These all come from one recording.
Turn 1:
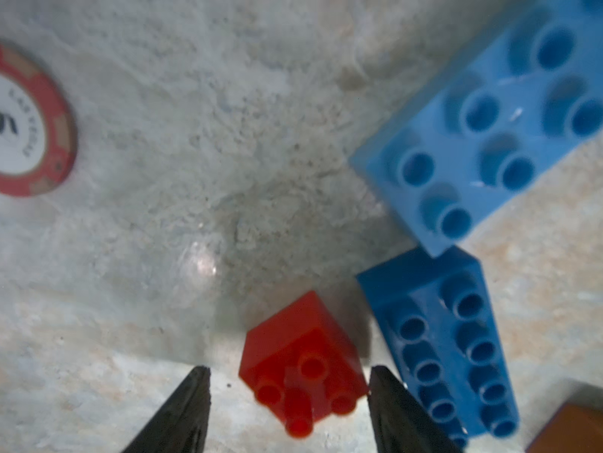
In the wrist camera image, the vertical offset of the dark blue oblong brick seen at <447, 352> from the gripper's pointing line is 2 cm up.
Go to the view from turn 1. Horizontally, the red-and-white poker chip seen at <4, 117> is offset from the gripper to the left.
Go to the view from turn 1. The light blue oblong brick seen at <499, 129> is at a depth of 6 cm.
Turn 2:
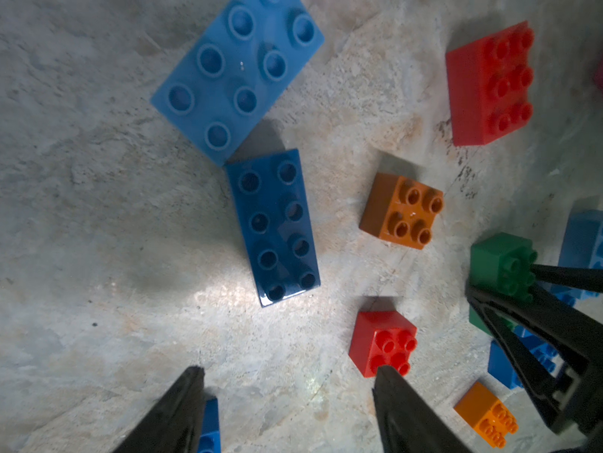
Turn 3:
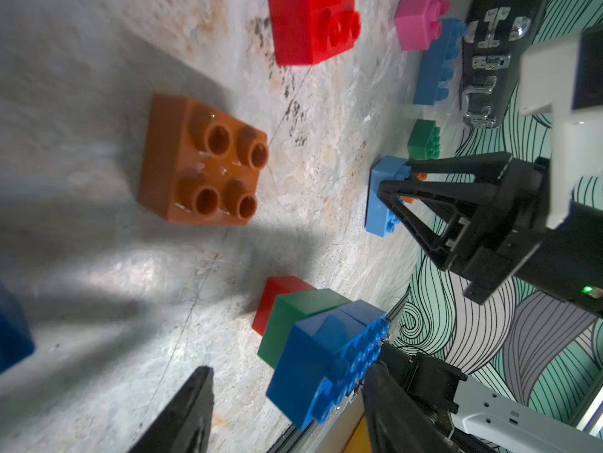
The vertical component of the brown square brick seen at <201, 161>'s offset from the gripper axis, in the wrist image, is 7 cm up.
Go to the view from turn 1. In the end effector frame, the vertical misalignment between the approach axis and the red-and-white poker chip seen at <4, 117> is 8 cm up.
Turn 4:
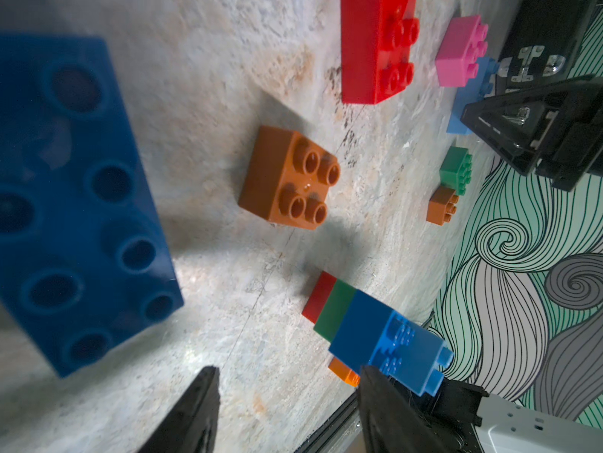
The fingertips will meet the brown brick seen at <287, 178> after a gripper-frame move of 0 cm to the left, 6 cm up and 3 cm forward.
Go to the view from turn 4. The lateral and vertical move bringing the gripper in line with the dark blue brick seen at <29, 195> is 5 cm to the left and 7 cm up.
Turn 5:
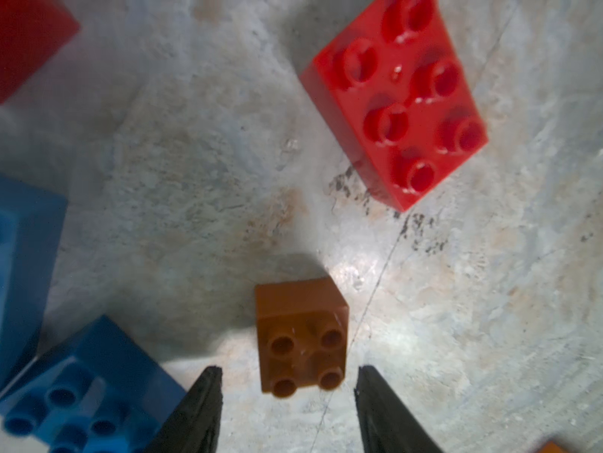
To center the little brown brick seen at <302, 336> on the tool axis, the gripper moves 0 cm to the right and 2 cm up.
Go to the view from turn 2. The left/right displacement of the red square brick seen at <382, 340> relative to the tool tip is 6 cm to the right.
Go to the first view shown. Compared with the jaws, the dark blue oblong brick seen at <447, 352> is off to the right.
